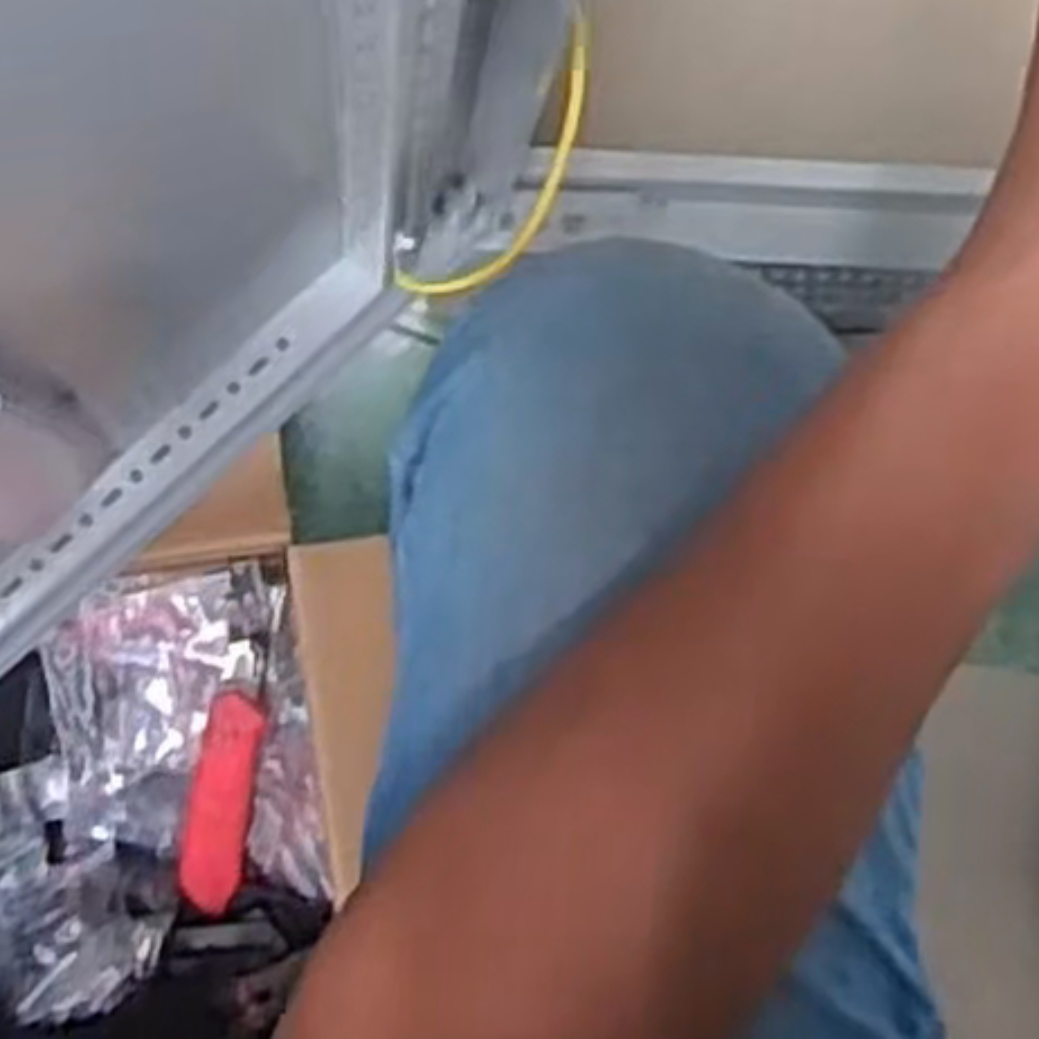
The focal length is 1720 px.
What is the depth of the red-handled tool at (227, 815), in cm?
84.4
